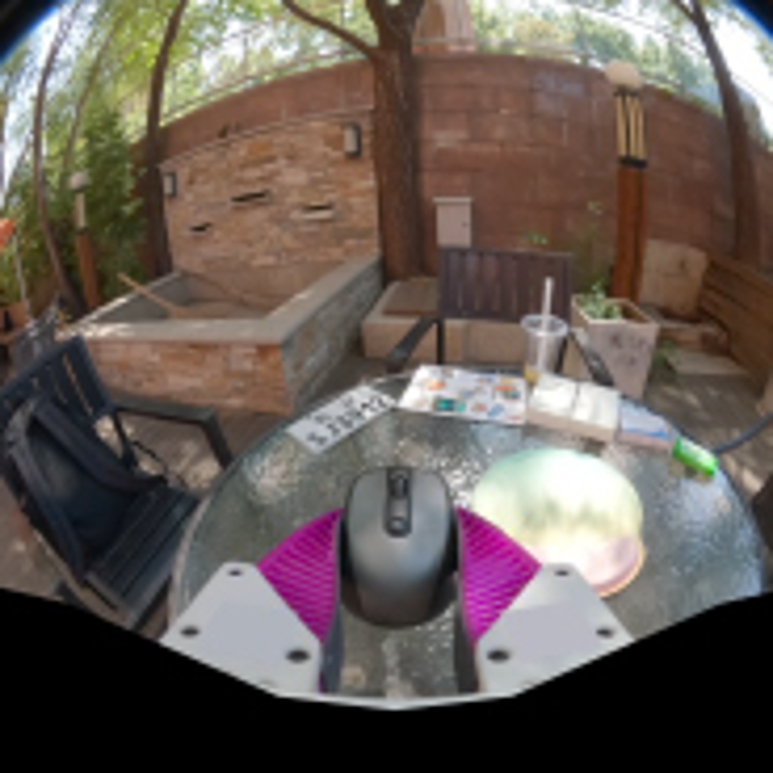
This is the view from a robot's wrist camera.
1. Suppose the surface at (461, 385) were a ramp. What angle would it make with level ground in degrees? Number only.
0
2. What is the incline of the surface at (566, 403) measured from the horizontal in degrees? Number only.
1
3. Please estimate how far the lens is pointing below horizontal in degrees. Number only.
32
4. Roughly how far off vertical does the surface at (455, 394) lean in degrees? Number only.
89
